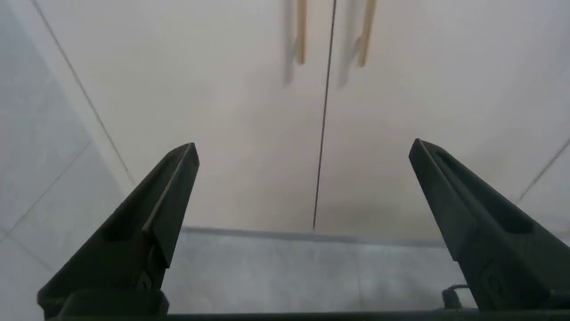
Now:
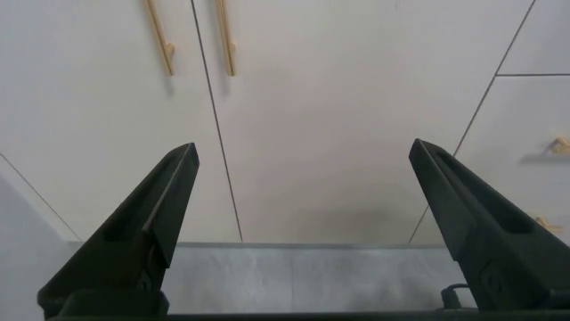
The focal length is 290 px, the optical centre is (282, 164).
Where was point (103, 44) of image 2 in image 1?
[247, 34]
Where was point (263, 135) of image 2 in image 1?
[370, 128]
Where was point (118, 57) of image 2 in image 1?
[256, 47]
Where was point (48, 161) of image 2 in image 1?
[152, 148]
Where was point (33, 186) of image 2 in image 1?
[129, 172]
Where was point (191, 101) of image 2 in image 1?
[313, 92]
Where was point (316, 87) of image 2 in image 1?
[437, 83]
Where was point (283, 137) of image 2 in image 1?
[389, 131]
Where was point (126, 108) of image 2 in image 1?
[246, 97]
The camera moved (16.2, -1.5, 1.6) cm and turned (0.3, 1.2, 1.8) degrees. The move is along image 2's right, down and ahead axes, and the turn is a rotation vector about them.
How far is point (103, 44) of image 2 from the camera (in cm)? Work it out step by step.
In image 1: (247, 34)
Lens distortion: small
Corrected for the turn = (247, 34) rotated by (-0.3, -1.2, -1.8) degrees = (237, 37)
Disparity in x = 237 - 103 = 134 px
Pixels from centre = 237 - 282 = -45 px
Depth = (focal length × move right - pixels from centre × move ahead) / disparity = (290 × 16.2 - (-45) × 1.6) / 134 = (4698 - (-72)) / 134 = 4770 / 134 = 35.6 cm
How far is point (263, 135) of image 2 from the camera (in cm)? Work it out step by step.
In image 1: (370, 128)
Lens distortion: small
Corrected for the turn = (370, 128) rotated by (-0.3, -1.2, -1.8) degrees = (362, 127)
Disparity in x = 362 - 263 = 99 px
Pixels from centre = 362 - 282 = 80 px
Depth = (focal length × move right - pixels from centre × move ahead) / disparity = (290 × 16.2 - 80 × 1.6) / 99 = (4698 - 128) / 99 = 4570 / 99 = 46.2 cm
